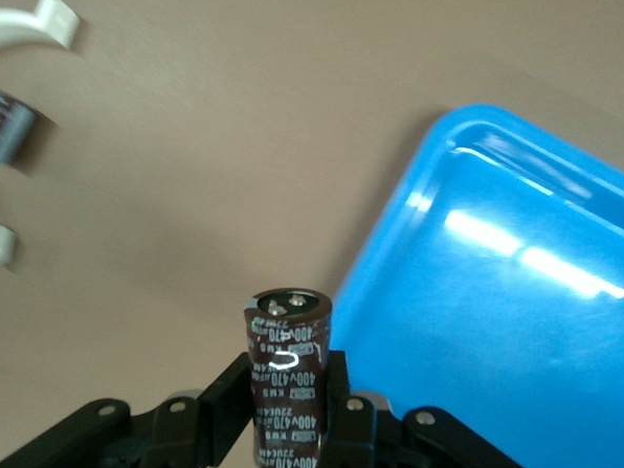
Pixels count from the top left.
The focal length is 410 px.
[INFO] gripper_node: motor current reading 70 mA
quick q: pixel column 582, row 297 under 14 cm from the cam? Yes or no? no
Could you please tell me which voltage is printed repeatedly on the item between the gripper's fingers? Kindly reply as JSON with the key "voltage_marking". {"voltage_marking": "400V"}
Which of the two, the blue tray at column 520, row 324 or pixel column 248, row 331, is further from the camera? the blue tray at column 520, row 324
How far is the dark brown capacitor at column 288, row 346 from where the picture was taken? 12.6 cm
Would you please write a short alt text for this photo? A black gripper holds a brown capacitor beside a shiny blue tray on a beige surface.
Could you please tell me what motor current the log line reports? 70 mA
Not the pixel distance, the real one: how far is the dark brown capacitor at column 288, row 346 from the blue tray at column 520, row 324? 23.5 cm
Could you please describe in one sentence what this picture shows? The picture shows a brown cylindrical capacitor with pale printed markings between two black gripper fingers, with a glossy blue tray to the right and a few partly visible items at the left edge of a beige surface.
